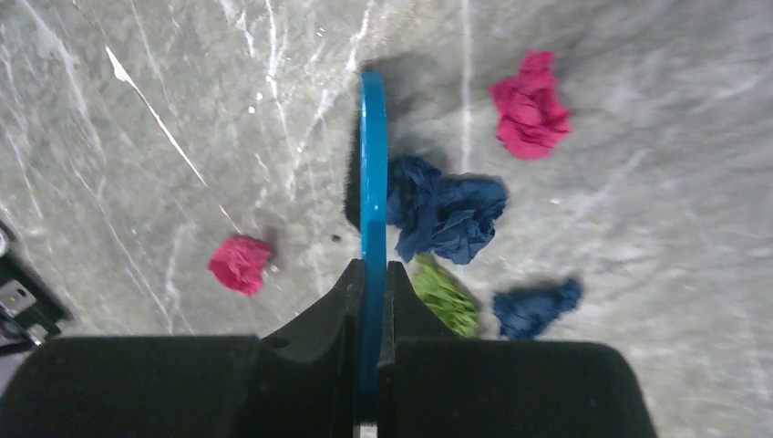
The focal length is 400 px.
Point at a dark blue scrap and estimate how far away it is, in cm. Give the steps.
Location: (530, 309)
Endpoints: (500, 319), (577, 303)
Apparent size = sqrt((577 - 500)^2 + (319 - 303)^2) = 79 px
Physical size ≈ 4.5 cm
Depth = focal length * physical size / apparent size = 400 * 4.5 / 79 = 22.8 cm
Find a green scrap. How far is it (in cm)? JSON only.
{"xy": [449, 303], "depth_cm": 26.0}
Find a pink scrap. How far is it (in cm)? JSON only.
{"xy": [532, 128], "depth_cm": 18.1}
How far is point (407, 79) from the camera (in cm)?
19.9
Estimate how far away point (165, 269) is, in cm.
33.7
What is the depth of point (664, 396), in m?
0.261
